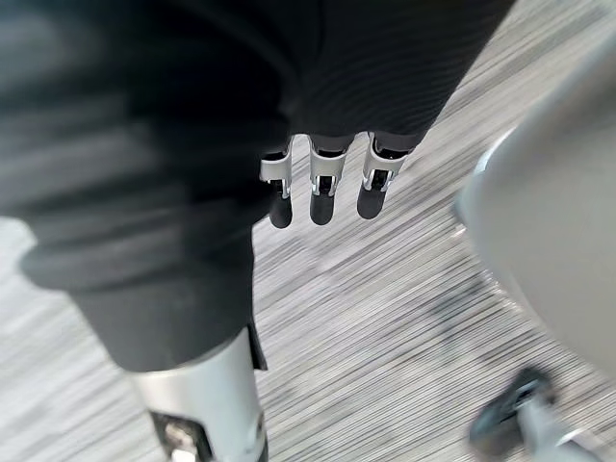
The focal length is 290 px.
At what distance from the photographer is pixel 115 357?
0.063 m

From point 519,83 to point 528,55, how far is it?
64mm

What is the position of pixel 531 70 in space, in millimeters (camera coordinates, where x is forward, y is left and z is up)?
(574, -465, 346)

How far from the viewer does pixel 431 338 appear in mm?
539

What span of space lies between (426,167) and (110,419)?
899 mm

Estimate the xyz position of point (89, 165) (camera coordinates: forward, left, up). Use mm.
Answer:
(44, 32, 12)

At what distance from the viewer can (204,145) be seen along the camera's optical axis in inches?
1.84

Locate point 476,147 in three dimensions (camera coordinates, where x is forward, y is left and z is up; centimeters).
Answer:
(58.8, -35.9, 19.4)

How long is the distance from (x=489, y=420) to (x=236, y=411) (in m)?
0.634

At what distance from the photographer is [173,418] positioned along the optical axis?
66 mm

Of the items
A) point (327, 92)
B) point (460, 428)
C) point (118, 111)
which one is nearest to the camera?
point (118, 111)

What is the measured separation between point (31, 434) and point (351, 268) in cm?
90.6

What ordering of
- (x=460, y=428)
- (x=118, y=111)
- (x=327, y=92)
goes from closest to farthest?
(x=118, y=111), (x=327, y=92), (x=460, y=428)

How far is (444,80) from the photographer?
0.070 meters

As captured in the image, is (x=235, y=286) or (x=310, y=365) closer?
(x=235, y=286)

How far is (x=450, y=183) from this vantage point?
59.8 cm

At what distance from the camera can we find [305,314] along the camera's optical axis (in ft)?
1.937

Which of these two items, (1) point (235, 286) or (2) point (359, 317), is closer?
(1) point (235, 286)

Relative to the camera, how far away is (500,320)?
0.523 metres

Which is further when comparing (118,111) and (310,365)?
(310,365)

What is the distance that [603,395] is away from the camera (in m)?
0.504

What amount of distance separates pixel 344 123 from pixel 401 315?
53.6 cm
